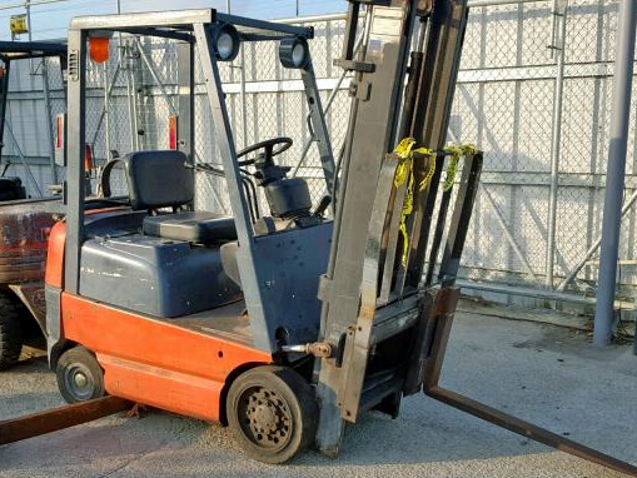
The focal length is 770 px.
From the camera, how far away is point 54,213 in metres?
6.03

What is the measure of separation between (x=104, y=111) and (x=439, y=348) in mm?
6585

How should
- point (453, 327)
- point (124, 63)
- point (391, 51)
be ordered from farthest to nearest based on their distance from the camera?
point (124, 63) → point (453, 327) → point (391, 51)

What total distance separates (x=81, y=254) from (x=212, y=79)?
1549 millimetres

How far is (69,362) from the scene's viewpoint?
16.6 ft

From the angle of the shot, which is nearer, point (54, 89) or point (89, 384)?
point (89, 384)

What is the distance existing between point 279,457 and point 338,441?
344mm

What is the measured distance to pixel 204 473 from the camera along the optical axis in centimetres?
431

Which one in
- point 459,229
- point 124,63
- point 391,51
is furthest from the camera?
point 124,63

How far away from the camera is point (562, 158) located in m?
7.97

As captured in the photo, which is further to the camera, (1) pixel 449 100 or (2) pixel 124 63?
(2) pixel 124 63

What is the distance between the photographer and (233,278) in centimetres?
445

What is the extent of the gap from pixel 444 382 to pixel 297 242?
6.88 feet

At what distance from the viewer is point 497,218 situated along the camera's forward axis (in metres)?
8.42

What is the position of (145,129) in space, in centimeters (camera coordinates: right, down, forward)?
(-241, -153, 1066)

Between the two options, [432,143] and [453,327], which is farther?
[453,327]

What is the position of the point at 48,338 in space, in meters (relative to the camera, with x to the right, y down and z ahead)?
(-1.85, 0.68, 5.19)

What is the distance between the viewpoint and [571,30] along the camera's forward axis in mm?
7720

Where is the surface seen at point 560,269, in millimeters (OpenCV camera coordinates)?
(2518, 320, 8095)

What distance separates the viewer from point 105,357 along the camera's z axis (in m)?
4.84

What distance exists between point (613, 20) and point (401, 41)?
457 cm

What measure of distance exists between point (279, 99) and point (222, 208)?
5.46ft

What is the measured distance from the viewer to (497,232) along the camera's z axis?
27.7 feet
